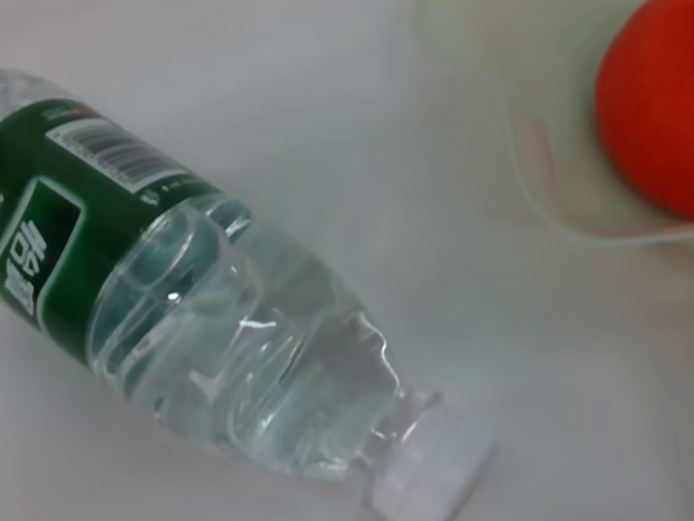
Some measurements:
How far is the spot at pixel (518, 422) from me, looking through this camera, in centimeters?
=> About 23.6 cm from the camera.
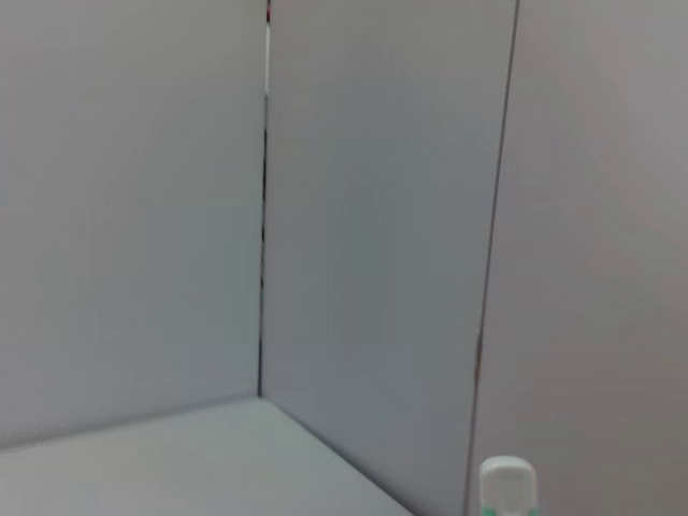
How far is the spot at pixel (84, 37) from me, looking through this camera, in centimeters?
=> About 73.2 cm from the camera.
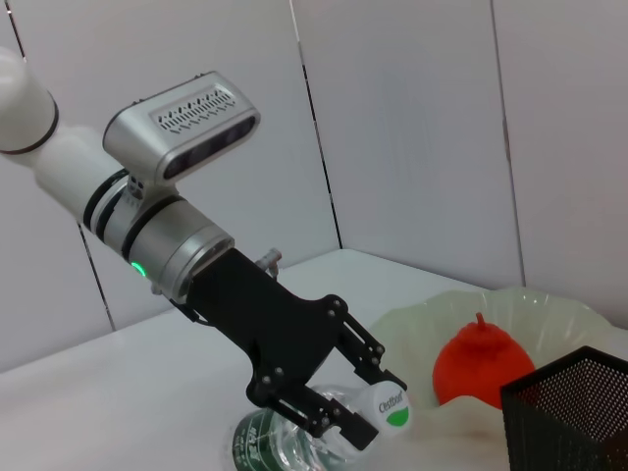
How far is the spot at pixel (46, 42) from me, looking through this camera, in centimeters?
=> About 80.0 cm from the camera.
